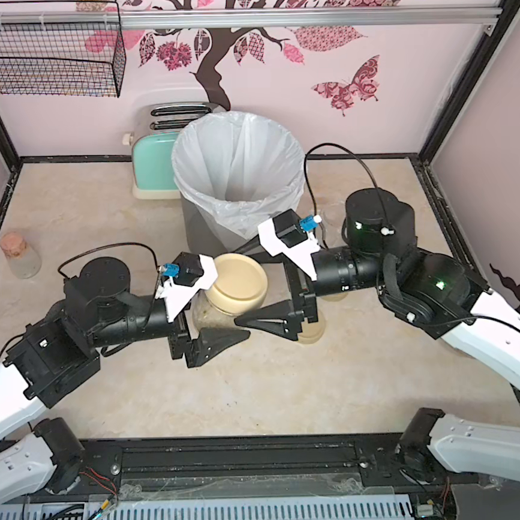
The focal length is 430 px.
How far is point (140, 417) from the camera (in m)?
0.811
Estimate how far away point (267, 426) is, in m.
0.803
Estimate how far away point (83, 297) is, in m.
0.469
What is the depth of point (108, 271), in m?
0.502
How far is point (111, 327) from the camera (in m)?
0.532
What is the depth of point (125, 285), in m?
0.488
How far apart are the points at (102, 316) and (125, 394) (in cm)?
42.4
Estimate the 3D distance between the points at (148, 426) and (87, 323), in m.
0.420
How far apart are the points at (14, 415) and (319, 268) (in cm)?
37.4
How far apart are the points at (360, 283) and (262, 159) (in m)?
0.485
